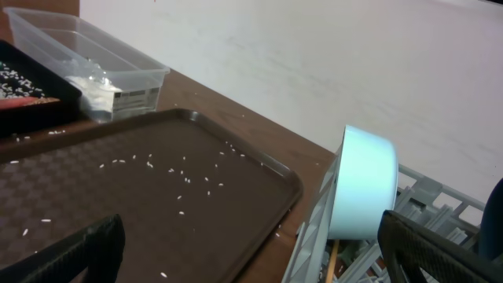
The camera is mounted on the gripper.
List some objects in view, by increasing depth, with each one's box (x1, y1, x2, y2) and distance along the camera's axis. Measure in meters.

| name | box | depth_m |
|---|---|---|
| light blue bowl | [329, 126, 398, 240] | 0.211 |
| wooden stick | [325, 240, 340, 283] | 0.304 |
| brown plastic tray | [0, 109, 302, 282] | 0.337 |
| black tray | [0, 40, 82, 137] | 0.353 |
| clear plastic container | [4, 7, 169, 122] | 0.378 |
| gray dish rack | [281, 158, 485, 283] | 0.416 |

